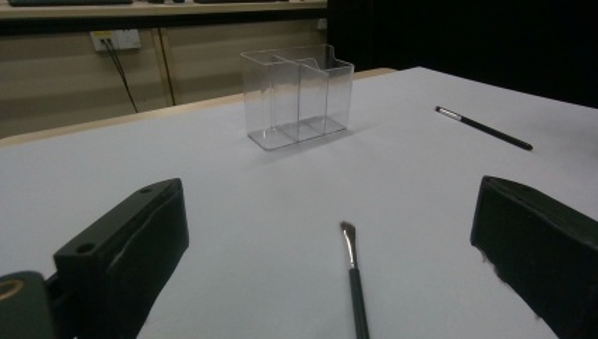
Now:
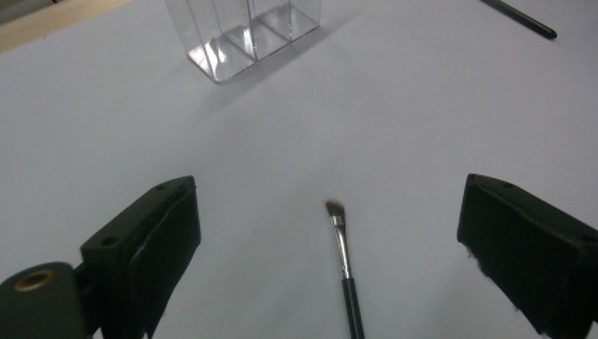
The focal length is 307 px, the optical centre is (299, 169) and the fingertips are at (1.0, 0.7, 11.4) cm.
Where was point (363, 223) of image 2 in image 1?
[370, 238]
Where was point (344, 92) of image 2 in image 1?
[362, 163]
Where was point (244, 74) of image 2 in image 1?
[287, 147]
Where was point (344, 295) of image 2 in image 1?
[349, 282]
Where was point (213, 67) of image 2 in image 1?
[266, 138]
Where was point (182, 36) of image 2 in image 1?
[248, 121]
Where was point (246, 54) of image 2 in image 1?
[290, 137]
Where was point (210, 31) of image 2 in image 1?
[268, 123]
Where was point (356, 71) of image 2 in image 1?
[372, 153]
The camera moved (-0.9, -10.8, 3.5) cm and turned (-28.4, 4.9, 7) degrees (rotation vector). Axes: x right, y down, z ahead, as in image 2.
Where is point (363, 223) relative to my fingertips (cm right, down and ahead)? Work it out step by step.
Match in image 1: (370, 238)
Lens distortion: small
Corrected for the turn = (370, 238) rotated by (28.4, -4.9, -7) degrees = (342, 75)
Disparity in y = 75 - 223 = -148 px
Pixels from centre = 75 - 169 = -94 px
Depth = (focal length * move down - pixels from centre * move ahead) / disparity = (307 * (-10.8) - (-94) * 3.5) / (-148) = (-3315.6 - (-329)) / (-148) = -2986.6 / (-148) = 20.2 cm
Right of the camera = (x - centre x) * depth / focal length = (363 - 299) * 20.2 / 307 = 4.2 cm
Down from the camera = (y - centre y) * depth / focal length = (223 - 169) * 20.2 / 307 = 3.6 cm
Offset = (right, down, depth) - fingertips = (4.2, 3.6, 20.2) - (1.0, 0.7, 11.4) = (3.2, 2.9, 8.8) cm
If I closed now, would that point be between the fingertips? no
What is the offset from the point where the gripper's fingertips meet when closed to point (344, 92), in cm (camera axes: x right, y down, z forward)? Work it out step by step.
Match in image 1: (362, 163)
Lens distortion: small
Corrected for the turn = (362, 163) rotated by (28.4, -4.9, -7) degrees = (330, -11)
Disparity in y = -11 - 92 = -103 px
Pixels from centre = -11 - 169 = -180 px
Depth = (focal length * move down - pixels from centre * move ahead) / disparity = (307 * (-10.8) - (-180) * 3.5) / (-103) = (-3315.6 - (-630)) / (-103) = -2685.6 / (-103) = 26.1 cm
Right of the camera = (x - centre x) * depth / focal length = (344 - 299) * 26.1 / 307 = 3.8 cm
Down from the camera = (y - centre y) * depth / focal length = (92 - 169) * 26.1 / 307 = -6.5 cm
Offset = (right, down, depth) - fingertips = (3.8, -6.5, 26.1) - (1.0, 0.7, 11.4) = (2.8, -7.2, 14.7) cm
If I closed now, would that point be between the fingertips? no
